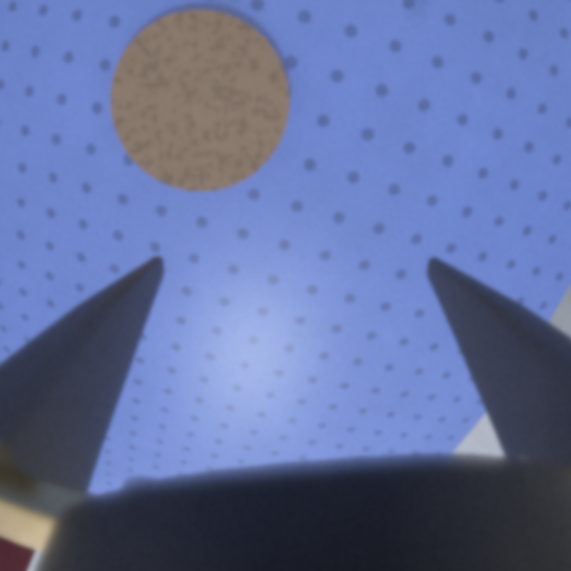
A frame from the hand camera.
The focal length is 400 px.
Operator: Determine the distance from the surface at 205,148 to the surface at 435,350. (Unit: inches) No need to be exact.
Robot: 7 inches
Operator: Quick one: how much further out is the surface at 435,350 than the coaster @ 199,100 (inches)? No need to be exact.
Robot: 3 inches
Operator: Looking at this photo, what's the depth of the surface at 466,70 (inches)? No need to be exact.
Robot: 6 inches
Operator: How far off is the surface at 455,209 from whoever took this picture (inches)? No need to be exact.
Robot: 8 inches
Operator: If I'm looking through this camera, how far away is the surface at 163,424 (inches)? No need to be exact.
Robot: 11 inches
